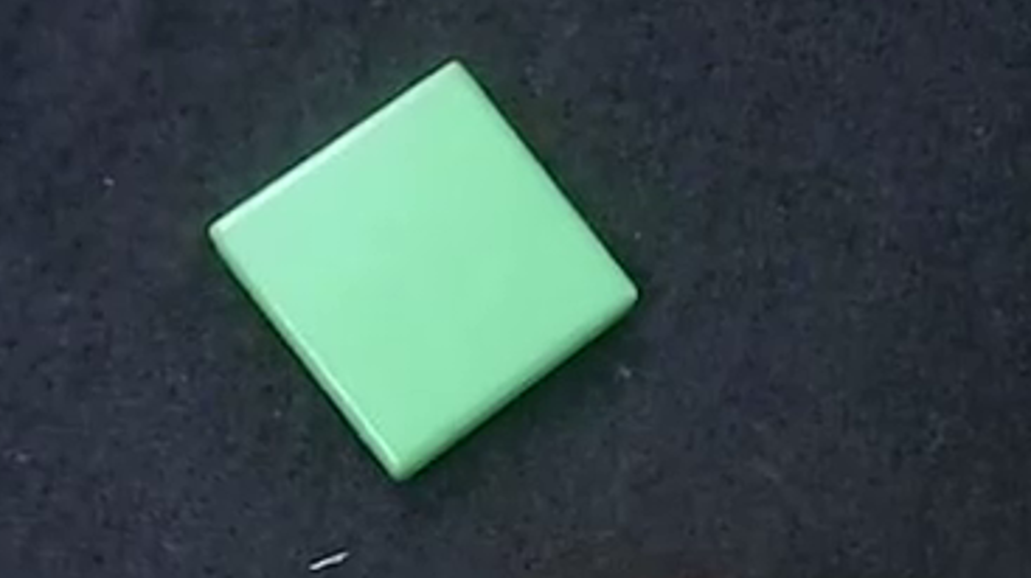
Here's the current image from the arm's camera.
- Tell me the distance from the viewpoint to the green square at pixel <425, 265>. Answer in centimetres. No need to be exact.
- Roughly 14 cm.
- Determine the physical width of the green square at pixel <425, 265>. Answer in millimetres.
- Roughly 35 mm.
